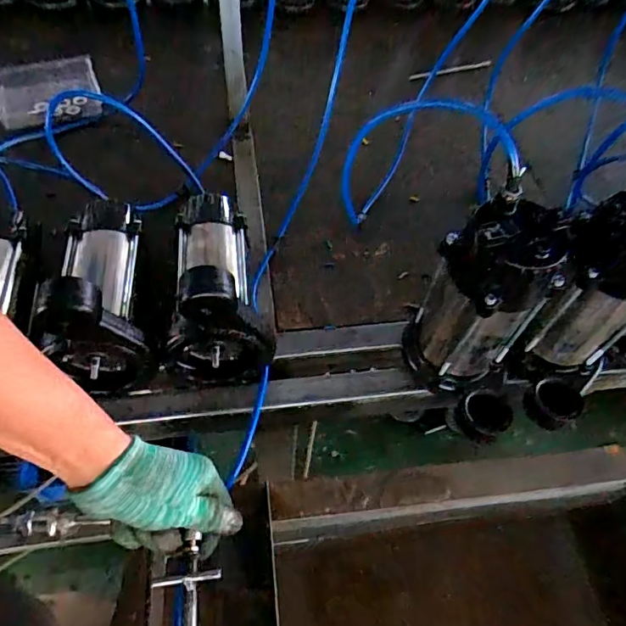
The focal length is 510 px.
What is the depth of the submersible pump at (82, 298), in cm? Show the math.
Opposite edges: (89, 203), (104, 395)
True size ≈ 21.5 cm
Size in pixels = √((104 - 89)² + (395 - 203)²) = 193 px
Depth = focal length · true size / size in pixels = 510 · 21.5 / 193 = 56.8 cm
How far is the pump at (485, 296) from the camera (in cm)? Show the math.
Opposite edges: (557, 208), (424, 384)
True size ≈ 23.3 cm
Size in pixels = √((557 - 424)² + (384 - 208)²) = 221 px
Depth = focal length · true size / size in pixels = 510 · 23.3 / 221 = 53.8 cm
